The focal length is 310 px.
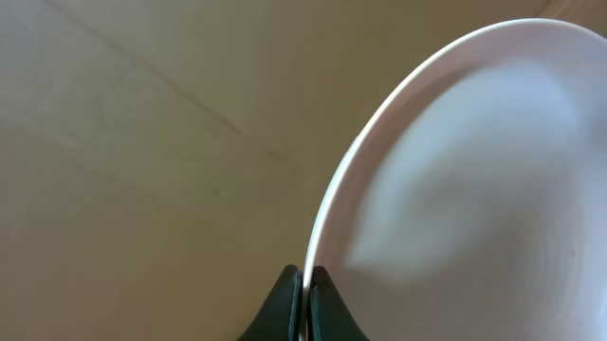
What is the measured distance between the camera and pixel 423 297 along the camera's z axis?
0.429 feet

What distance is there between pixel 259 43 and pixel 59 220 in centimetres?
38.6

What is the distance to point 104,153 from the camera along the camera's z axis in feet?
1.380

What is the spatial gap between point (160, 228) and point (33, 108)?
0.230m

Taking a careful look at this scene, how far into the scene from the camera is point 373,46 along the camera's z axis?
445mm

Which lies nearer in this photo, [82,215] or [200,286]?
[82,215]

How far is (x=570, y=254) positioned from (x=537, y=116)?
8.2 cm

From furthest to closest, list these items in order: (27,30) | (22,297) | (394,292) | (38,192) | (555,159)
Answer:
(22,297) → (38,192) → (27,30) → (555,159) → (394,292)

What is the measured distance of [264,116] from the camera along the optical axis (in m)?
0.454

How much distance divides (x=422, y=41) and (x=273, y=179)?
311 mm

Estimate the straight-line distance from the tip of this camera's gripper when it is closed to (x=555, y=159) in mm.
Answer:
140

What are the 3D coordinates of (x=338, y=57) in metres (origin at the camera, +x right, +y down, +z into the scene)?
(0.048, -0.164, 0.441)

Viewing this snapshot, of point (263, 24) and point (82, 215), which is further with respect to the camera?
point (82, 215)

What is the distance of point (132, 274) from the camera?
516mm

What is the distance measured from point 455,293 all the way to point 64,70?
458 mm

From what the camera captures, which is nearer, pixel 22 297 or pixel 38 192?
pixel 38 192

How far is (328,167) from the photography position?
515mm

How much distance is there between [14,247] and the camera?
448 mm

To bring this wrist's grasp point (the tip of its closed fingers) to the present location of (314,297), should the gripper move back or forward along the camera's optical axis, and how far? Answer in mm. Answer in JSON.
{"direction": "back", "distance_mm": 24}

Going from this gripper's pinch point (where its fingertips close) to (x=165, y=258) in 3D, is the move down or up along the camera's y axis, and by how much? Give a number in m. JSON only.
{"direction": "down", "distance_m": 0.112}

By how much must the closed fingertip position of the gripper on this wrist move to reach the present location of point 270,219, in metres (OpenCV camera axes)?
(-0.057, 0.048, 0.438)

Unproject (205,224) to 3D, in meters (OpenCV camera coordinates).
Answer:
(-0.163, 0.086, 0.506)

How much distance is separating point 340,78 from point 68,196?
42.6 cm

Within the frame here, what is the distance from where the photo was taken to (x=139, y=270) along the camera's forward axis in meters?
0.516

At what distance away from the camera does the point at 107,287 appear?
51.6 centimetres

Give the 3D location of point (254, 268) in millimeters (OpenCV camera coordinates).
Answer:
(-92, 180, 571)

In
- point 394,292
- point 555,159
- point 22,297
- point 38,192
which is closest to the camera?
point 394,292
